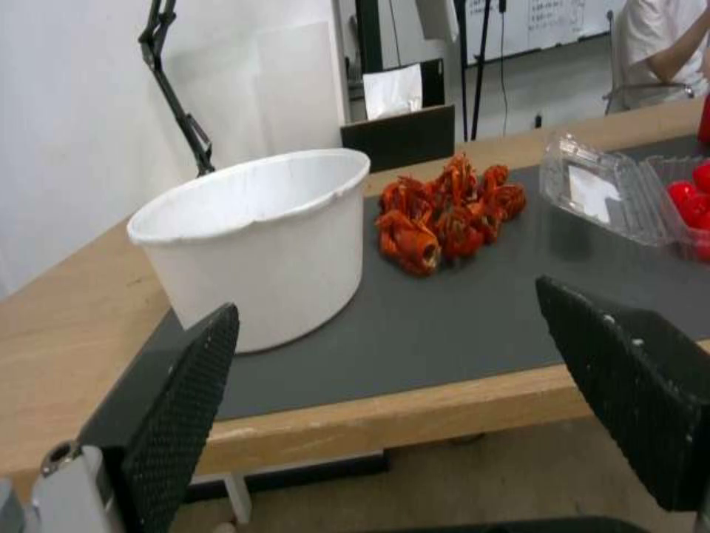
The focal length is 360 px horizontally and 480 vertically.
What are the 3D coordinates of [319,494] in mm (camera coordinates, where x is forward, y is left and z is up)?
(1149, 115, -538)

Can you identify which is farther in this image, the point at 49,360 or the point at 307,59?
the point at 307,59

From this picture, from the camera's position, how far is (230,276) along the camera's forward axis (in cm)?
27.6

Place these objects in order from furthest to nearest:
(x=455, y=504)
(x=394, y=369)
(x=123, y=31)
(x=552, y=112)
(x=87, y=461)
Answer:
(x=552, y=112)
(x=455, y=504)
(x=123, y=31)
(x=394, y=369)
(x=87, y=461)

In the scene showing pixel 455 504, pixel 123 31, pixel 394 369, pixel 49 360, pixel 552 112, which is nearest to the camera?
pixel 394 369

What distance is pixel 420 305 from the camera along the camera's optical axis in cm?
32.5

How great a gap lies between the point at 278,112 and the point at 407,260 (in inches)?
20.76

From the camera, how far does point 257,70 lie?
0.78m

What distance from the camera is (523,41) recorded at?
243.5 centimetres

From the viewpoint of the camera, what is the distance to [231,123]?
32.11 inches

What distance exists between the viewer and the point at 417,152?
738mm

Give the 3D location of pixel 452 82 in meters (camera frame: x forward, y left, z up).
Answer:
(2.522, -0.679, 0.982)

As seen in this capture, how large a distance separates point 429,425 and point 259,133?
0.71 metres

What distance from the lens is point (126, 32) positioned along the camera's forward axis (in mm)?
685

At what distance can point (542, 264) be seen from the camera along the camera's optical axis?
13.50 inches

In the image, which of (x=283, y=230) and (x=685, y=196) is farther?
(x=685, y=196)

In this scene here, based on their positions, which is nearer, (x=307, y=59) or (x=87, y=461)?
(x=87, y=461)

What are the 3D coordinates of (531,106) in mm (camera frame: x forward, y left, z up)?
(2675, -1310, 912)

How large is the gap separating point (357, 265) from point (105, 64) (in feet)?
2.22

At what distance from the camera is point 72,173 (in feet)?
2.53

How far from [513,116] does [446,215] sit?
2.67 metres

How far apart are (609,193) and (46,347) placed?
60.8 centimetres

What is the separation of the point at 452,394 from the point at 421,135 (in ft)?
1.85
